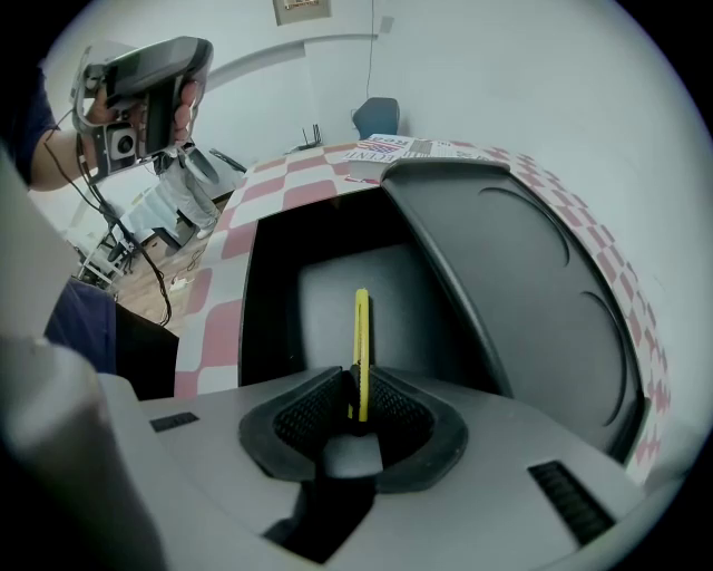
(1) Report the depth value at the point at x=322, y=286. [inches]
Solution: 6 inches
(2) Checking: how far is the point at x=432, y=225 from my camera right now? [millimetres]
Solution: 88 millimetres
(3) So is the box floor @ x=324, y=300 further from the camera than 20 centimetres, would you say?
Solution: no
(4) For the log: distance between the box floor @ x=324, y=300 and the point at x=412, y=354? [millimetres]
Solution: 82 millimetres
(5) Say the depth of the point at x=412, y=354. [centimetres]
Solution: 11 centimetres
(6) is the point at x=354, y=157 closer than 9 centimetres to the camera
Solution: no
